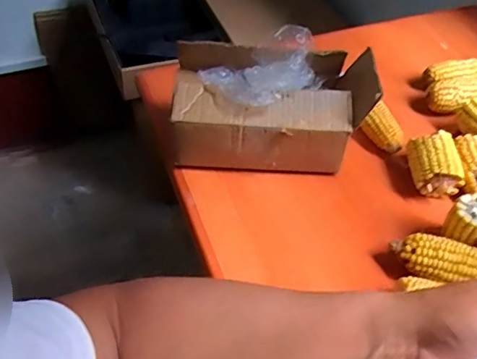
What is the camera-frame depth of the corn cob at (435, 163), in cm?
60.3
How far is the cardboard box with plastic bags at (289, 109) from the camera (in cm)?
61.0
